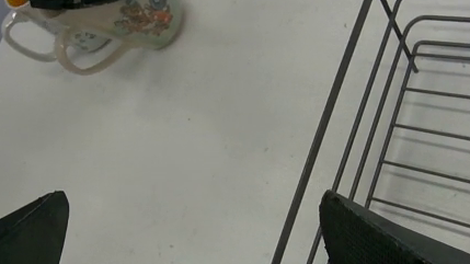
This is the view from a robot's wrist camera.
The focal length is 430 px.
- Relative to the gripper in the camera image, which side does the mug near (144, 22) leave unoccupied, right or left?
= right
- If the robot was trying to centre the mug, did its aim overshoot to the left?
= no
